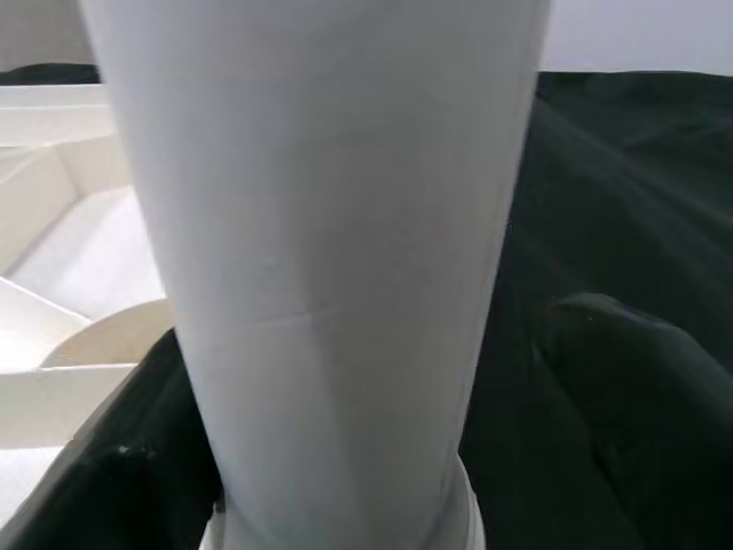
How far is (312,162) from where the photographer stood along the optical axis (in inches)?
1.71

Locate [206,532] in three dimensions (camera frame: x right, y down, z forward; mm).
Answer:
(-23, 38, 67)

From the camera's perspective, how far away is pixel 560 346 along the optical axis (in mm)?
91

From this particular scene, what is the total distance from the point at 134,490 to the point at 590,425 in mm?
74

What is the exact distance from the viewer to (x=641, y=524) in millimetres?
67

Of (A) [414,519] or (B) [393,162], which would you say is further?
(A) [414,519]

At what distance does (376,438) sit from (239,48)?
0.144ft

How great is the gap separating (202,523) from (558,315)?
73 millimetres

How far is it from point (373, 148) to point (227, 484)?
5.0 centimetres

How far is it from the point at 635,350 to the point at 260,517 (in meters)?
0.062

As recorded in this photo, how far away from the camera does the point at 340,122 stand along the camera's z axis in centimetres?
4.2

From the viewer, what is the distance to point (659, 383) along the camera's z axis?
0.220ft

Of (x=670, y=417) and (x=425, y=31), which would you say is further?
(x=670, y=417)

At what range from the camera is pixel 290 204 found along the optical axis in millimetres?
46

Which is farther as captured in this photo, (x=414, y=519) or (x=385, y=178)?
(x=414, y=519)

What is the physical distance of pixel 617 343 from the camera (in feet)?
0.249

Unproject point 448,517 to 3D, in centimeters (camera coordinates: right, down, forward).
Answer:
(1.3, 4.1, 7.5)

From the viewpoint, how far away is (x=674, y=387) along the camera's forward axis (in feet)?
0.214

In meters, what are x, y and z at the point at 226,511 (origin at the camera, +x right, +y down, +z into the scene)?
(-0.020, 0.035, 0.066)

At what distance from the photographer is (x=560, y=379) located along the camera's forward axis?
90 mm

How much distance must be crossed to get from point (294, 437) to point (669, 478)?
5.1cm
